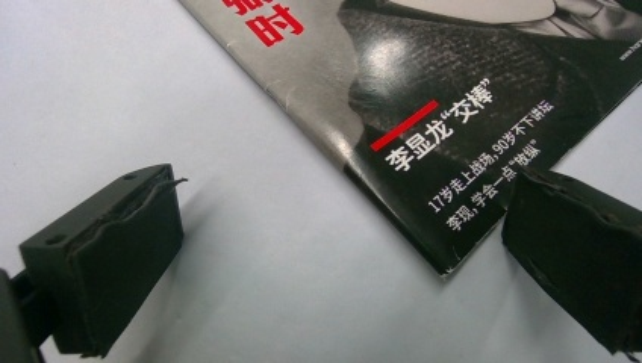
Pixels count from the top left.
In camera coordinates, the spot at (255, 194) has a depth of 105 mm.
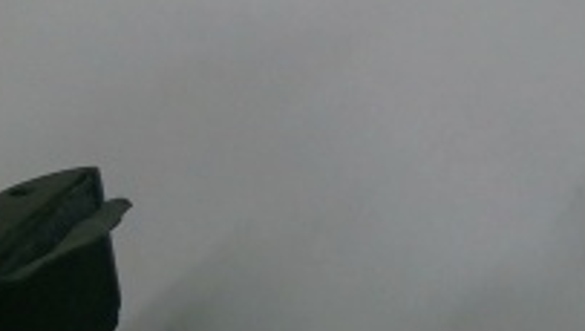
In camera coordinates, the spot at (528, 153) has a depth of 126 mm.
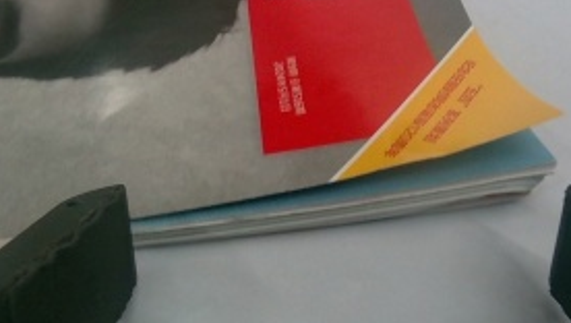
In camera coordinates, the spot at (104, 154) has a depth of 114 mm.
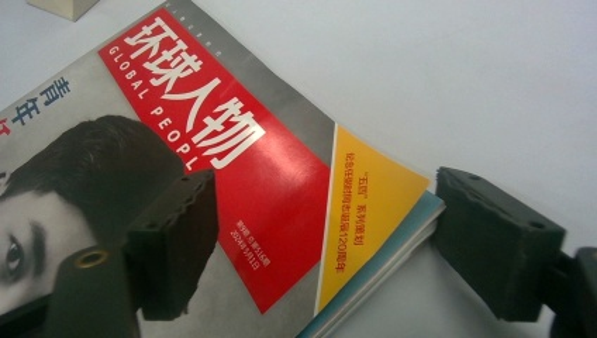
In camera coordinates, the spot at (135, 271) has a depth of 65 mm.
